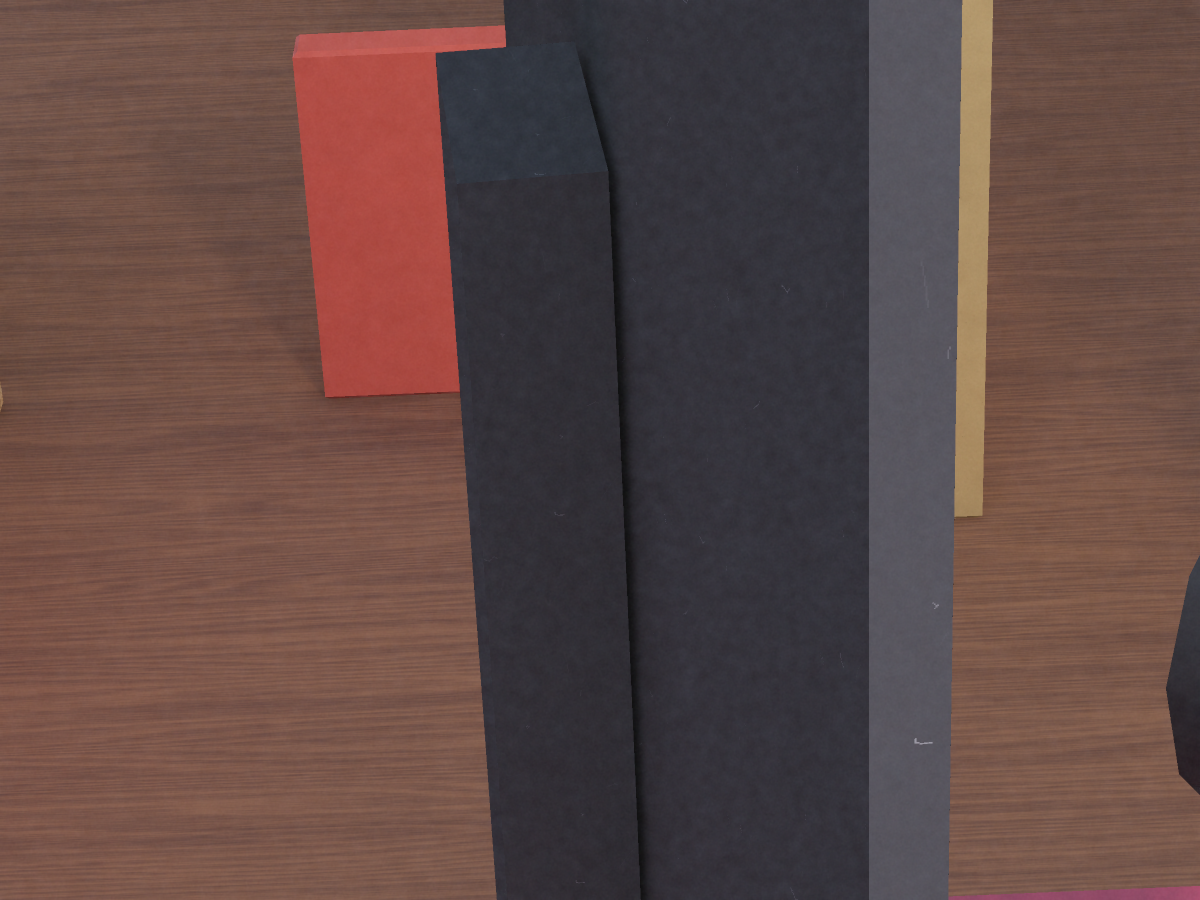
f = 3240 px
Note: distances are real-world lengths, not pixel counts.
As the crow flies, the point at column 487, row 890 to the point at column 1003, row 338 is 0.9 metres.
The point at column 245, row 420 has a depth from the camera of 2.9 metres.
Relative to the camera, the point at column 629, row 847 sits at a depth of 0.6 metres.
